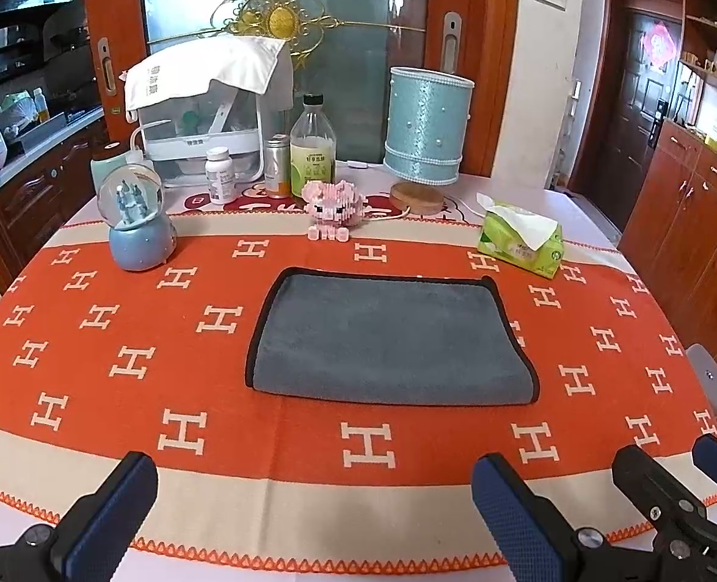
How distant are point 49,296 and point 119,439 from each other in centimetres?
31.5

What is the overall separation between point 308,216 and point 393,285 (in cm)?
22.0

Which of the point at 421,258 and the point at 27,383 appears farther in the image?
the point at 421,258

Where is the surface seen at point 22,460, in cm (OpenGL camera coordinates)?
(-34.4, -16.2, -24.0)

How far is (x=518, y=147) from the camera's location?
807mm

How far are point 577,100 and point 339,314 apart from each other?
3226 millimetres

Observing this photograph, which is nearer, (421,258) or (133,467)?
(133,467)

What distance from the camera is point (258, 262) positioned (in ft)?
1.664

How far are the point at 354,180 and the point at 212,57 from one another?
37.0cm

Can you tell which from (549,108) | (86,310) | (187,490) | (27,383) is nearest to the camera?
(187,490)

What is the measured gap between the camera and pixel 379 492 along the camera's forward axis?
28.1 centimetres

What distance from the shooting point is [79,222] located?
23.53 inches

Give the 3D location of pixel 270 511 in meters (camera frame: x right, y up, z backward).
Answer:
(-0.068, -0.177, -0.259)

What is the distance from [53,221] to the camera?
4.274 ft

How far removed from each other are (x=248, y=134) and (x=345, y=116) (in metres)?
0.267

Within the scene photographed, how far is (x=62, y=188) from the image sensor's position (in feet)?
4.438

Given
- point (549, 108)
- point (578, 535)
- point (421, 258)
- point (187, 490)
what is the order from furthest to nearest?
point (549, 108) → point (421, 258) → point (187, 490) → point (578, 535)

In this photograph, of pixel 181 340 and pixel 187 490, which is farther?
pixel 181 340

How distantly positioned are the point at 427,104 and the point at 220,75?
0.336 metres

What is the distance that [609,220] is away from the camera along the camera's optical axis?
265.6 cm

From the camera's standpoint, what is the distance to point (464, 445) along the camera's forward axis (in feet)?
1.055

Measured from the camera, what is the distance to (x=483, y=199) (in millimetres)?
541

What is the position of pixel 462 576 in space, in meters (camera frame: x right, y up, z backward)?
(0.093, -0.220, -0.227)
